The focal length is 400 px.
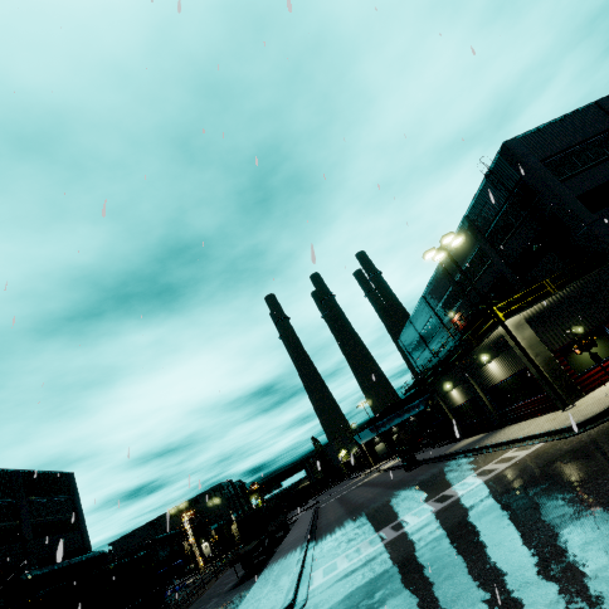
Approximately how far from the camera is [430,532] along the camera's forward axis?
12.7 m

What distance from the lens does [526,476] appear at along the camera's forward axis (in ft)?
41.8

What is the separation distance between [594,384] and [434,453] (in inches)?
749

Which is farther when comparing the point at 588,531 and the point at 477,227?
the point at 477,227

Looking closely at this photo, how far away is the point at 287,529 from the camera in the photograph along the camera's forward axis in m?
51.2

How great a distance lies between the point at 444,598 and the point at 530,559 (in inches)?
69.3

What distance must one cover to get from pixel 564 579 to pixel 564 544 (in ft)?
4.08

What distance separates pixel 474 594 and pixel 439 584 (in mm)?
1487

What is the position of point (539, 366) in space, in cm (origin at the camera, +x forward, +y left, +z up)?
(1927, -1133, -297)

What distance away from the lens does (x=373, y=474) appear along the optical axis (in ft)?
219

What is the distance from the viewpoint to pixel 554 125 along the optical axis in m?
26.7

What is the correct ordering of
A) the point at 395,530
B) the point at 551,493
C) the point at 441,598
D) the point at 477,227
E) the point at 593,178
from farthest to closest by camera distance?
the point at 477,227
the point at 593,178
the point at 395,530
the point at 551,493
the point at 441,598

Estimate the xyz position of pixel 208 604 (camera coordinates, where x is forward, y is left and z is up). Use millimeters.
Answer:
(26955, 6193, -19466)

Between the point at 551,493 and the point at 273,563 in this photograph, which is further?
the point at 273,563

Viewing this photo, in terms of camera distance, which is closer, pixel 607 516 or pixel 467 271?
pixel 607 516

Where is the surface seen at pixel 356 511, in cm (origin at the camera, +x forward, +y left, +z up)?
(2958, -385, -1493)

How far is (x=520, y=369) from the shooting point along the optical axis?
72.5 feet

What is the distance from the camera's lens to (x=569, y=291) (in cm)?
2182

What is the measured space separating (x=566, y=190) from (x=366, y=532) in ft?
74.3

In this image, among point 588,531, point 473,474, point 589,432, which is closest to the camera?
point 588,531

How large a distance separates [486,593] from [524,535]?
6.70 ft

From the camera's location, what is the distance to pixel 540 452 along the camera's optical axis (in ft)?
48.6

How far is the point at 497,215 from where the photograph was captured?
30.0 m
